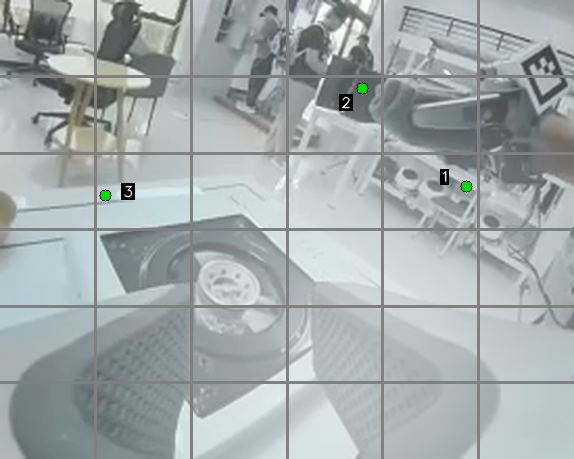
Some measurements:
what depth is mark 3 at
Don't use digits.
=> Fifty-three centimetres.
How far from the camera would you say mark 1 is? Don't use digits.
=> Three hundred thirty-six centimetres.
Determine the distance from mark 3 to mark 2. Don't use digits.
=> Two hundred eighty-three centimetres.
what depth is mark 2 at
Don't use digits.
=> Two hundred eighty-one centimetres.
